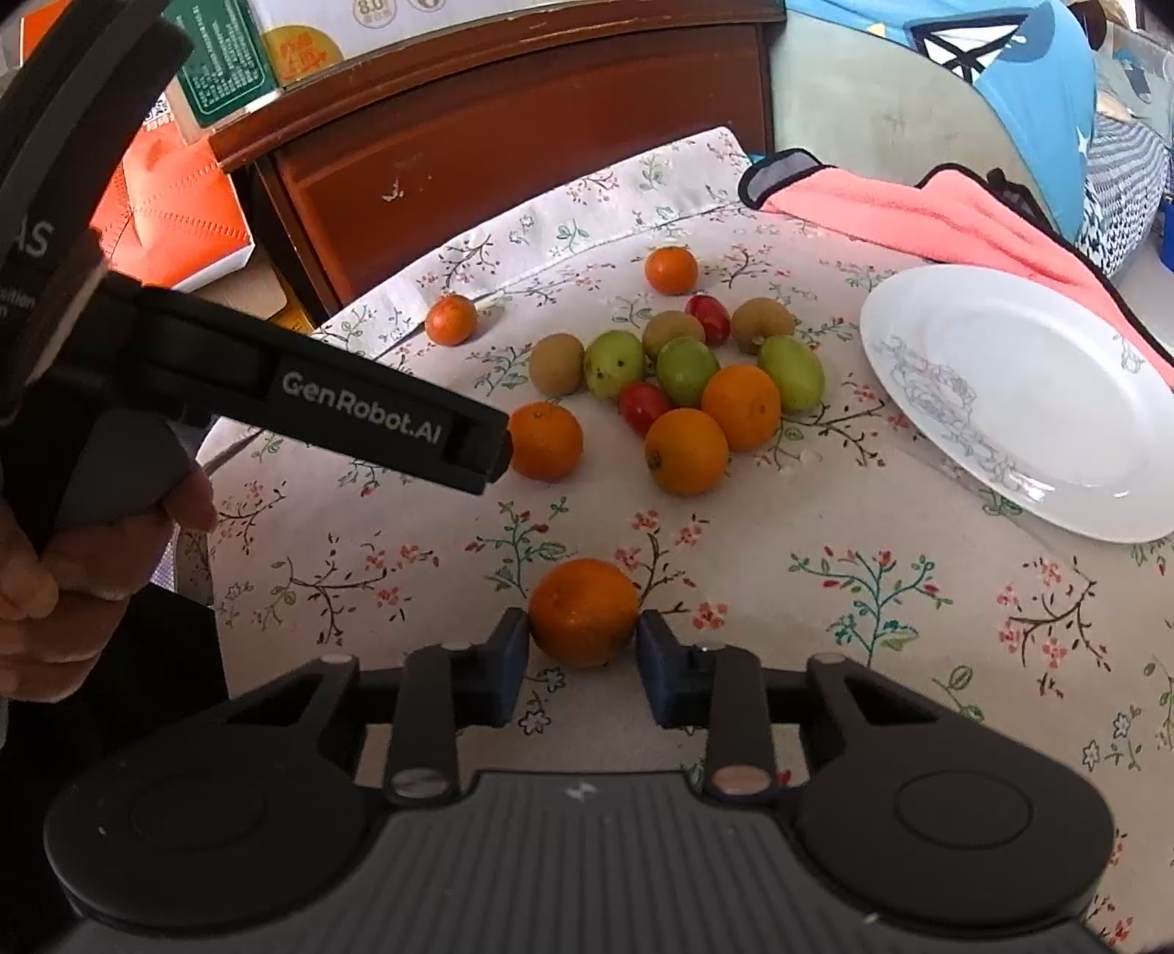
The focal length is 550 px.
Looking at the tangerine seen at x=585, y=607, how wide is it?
approximately 2.7 centimeters
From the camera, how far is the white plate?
approximately 19.4 centimeters
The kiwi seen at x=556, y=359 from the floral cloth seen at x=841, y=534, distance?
approximately 14.2 centimeters
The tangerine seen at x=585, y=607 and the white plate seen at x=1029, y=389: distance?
approximately 23.8 centimeters
